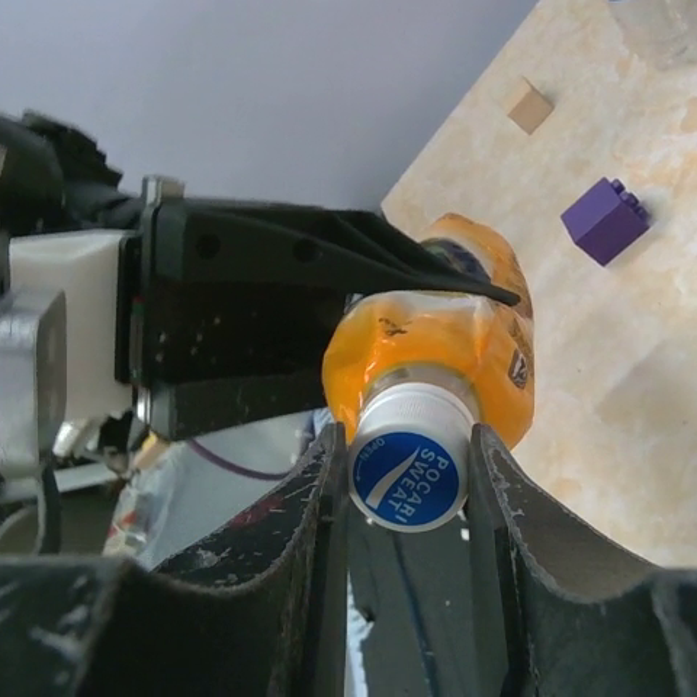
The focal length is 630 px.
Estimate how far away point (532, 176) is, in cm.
52.0
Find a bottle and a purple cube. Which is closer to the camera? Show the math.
Bottle: at (430, 356), depth ≈ 17.2 cm
Purple cube: at (606, 218), depth ≈ 38.6 cm
Comparison: 17.2 < 38.6
Closer to the camera: bottle
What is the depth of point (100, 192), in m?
0.254
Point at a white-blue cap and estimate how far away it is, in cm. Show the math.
Location: (408, 449)
Opposite edges: (402, 530), (416, 384)
Size in pixels = √((416 − 402)² + (530 − 384)²) = 147 px
True size ≈ 3.4 cm
Distance = focal length × true size / size in pixels = 630 × 3.4 / 147 = 14.6 cm
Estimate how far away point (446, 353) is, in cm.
17.2
